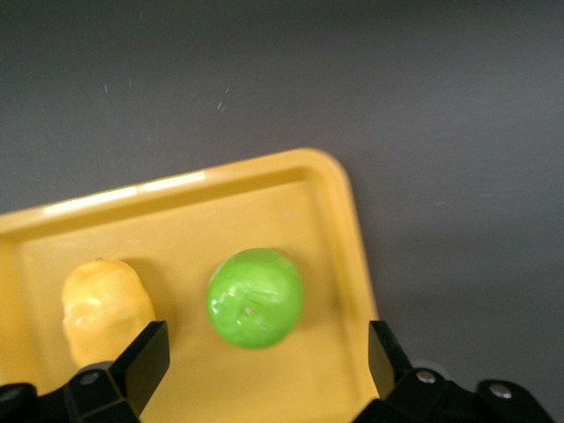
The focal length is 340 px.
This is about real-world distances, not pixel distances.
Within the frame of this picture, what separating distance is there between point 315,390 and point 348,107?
0.251 metres

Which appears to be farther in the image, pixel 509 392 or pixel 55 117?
pixel 55 117

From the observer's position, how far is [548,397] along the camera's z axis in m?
0.302

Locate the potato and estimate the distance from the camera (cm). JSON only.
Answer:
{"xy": [104, 310], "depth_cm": 23.7}

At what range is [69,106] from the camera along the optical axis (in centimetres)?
30.0

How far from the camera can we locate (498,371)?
0.302 m

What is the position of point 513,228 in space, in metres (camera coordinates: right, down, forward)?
(0.204, 0.014, 0.301)

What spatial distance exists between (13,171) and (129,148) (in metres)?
0.106

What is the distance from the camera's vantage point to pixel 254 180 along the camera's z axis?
0.277 metres

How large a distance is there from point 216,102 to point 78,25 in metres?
0.141

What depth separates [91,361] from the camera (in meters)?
0.240

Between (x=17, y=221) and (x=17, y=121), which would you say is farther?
(x=17, y=121)

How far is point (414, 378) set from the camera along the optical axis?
104mm

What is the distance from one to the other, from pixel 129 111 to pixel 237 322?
0.206 m

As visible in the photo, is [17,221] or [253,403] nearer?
[17,221]

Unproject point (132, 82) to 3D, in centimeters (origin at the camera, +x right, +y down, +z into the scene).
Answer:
(-13.4, -11.5, 29.9)

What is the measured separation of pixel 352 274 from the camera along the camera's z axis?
0.892ft

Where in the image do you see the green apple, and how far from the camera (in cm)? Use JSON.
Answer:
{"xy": [256, 299], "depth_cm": 23.1}

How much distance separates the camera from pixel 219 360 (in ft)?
0.984
